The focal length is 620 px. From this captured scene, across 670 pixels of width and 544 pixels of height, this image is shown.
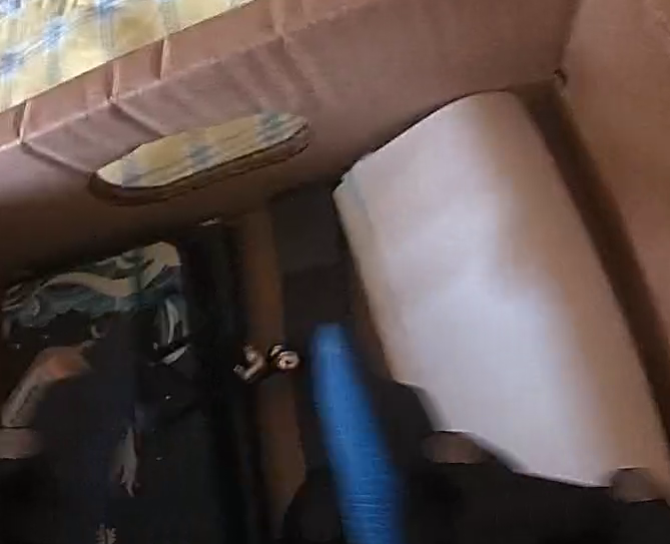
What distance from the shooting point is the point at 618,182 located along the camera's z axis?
14.1 centimetres

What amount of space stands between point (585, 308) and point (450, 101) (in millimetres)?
63

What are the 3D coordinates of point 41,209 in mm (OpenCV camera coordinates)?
(-81, -16, 156)

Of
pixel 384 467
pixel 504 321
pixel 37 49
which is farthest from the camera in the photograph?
pixel 37 49

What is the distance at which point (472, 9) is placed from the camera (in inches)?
4.65

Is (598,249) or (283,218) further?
(283,218)

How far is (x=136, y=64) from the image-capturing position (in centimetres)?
11.8

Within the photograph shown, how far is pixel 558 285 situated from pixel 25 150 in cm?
12.7

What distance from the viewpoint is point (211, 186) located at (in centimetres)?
17.2

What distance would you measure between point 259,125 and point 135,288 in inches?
2.43

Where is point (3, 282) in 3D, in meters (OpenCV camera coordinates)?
(-0.114, 0.007, 0.193)

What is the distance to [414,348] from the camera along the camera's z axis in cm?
15.6

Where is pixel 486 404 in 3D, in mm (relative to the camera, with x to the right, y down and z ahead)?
(36, 32, 142)

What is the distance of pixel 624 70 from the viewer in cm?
11.4

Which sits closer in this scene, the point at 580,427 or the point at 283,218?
the point at 580,427

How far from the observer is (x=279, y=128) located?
0.520 ft

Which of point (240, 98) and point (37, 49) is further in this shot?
point (37, 49)

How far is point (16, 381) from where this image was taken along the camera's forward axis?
0.181 m

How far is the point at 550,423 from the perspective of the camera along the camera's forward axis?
132 millimetres

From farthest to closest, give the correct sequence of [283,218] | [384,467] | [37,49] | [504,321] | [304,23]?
[37,49], [283,218], [504,321], [304,23], [384,467]

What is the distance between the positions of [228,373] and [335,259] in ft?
0.146

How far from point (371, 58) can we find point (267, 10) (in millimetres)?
26

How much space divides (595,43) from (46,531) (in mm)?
137
